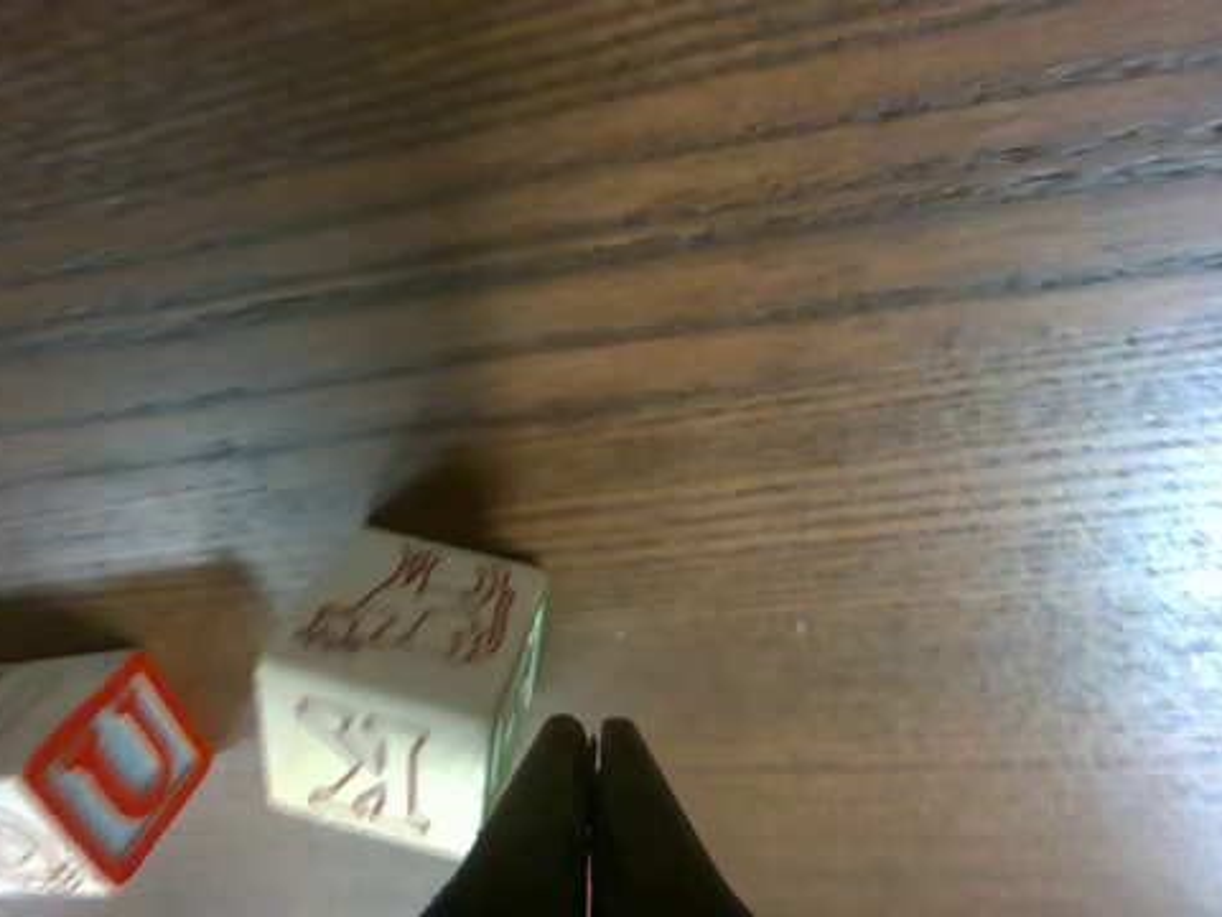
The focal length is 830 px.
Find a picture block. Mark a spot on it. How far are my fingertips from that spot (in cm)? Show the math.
Where the fingertips would meet: pixel (584, 759), depth ≈ 9.5 cm
Picture block: pixel (398, 666), depth ≈ 10.3 cm
Forward = object depth - fingertip depth = 10.3 - 9.5 = 0.8 cm
Right of the fingertips ≈ -2.3 cm
Down from the fingertips ≈ -0.9 cm
Total distance = √(forward² + right² + down²) = √(0.8² + (-2.3)² + (-0.9)²) = 2.6 cm
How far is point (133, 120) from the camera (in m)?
0.101
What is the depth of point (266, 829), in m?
0.169
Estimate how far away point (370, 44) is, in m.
0.091
